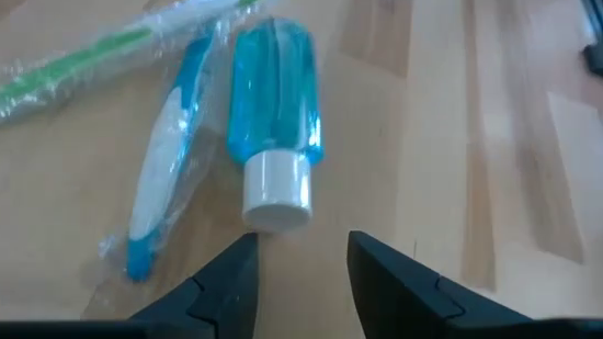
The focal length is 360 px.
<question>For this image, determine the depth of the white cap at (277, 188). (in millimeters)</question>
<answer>108 mm</answer>
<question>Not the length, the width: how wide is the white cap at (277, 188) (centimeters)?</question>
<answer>2.1 cm</answer>
